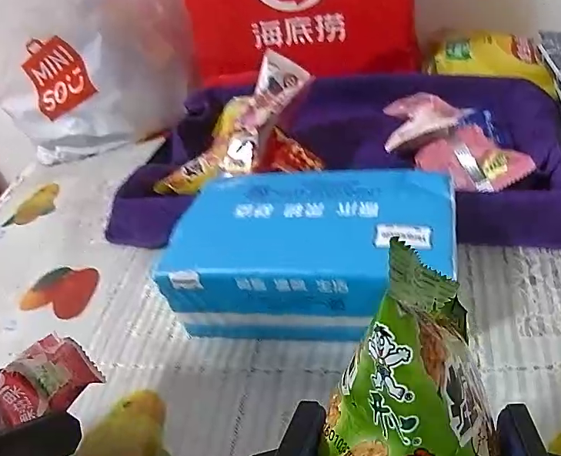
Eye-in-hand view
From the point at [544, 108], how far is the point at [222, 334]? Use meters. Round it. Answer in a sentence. Between the point at [544, 108] and the point at [222, 334], the distance is 0.31 m.
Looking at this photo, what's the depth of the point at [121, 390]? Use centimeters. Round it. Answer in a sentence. Along the camera's viewing axis, the point at [121, 390] is 26 cm out.
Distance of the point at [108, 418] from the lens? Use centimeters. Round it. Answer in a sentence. Seen from the camera, the point at [108, 418] lies at a depth of 24 cm.
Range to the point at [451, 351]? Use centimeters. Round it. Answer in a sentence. Looking through the camera, the point at [451, 351] is about 10 cm away.
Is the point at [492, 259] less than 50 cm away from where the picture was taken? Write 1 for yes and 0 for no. 1
